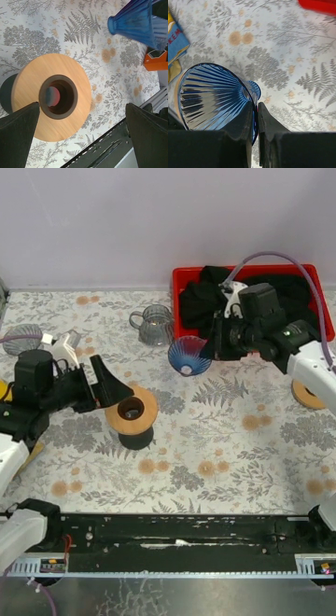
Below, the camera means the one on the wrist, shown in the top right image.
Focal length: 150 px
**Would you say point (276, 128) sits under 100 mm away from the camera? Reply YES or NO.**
YES.

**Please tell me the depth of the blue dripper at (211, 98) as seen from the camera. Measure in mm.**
About 181 mm.

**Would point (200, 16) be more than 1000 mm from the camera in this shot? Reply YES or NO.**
NO.

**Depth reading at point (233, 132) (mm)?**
About 74 mm.

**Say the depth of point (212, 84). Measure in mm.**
About 175 mm.

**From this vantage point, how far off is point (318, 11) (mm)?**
About 241 mm.

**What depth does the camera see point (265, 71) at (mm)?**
About 377 mm.

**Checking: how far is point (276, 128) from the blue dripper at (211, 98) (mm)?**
About 117 mm.

